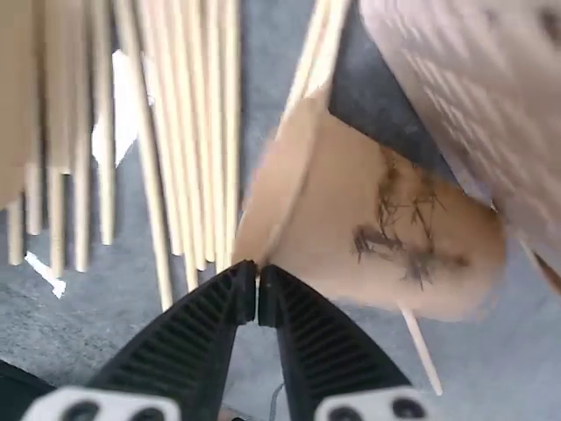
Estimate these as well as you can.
Depth of the point at x=66, y=153 from the viewer? I need it in centimeters. Round it.
=> 18 cm
Less than 26 cm between the lens and the point at x=186, y=142? (Y/N)
=> Y
From this vantage point, how far off is the point at x=242, y=174? I need it in centimeters. Round it.
=> 19 cm
is the point at x=154, y=153 behind the point at x=37, y=298 depth-wise
(Y/N)
=> N
What distance is there between the point at x=242, y=174 and the point at x=168, y=54? I need it in centimeters. Round it.
=> 6 cm
